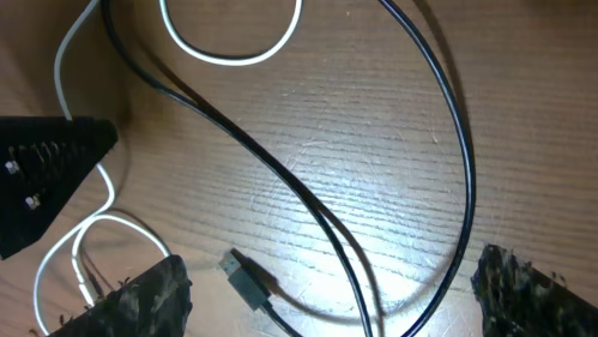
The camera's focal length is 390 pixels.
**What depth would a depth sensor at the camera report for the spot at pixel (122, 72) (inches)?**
10.2 in.

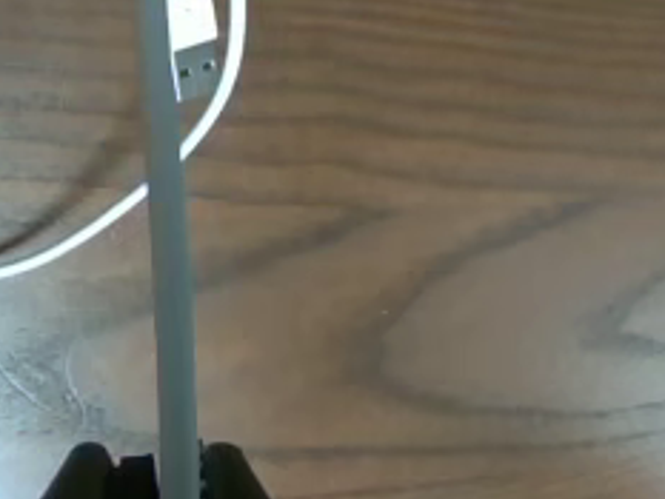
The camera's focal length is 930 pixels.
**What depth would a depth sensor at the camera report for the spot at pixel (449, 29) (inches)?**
9.8 in.

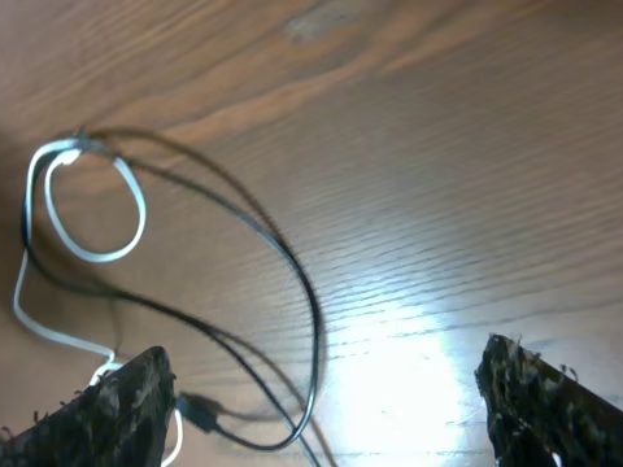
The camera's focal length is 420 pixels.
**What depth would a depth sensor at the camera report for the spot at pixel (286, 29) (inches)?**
10.1 in.

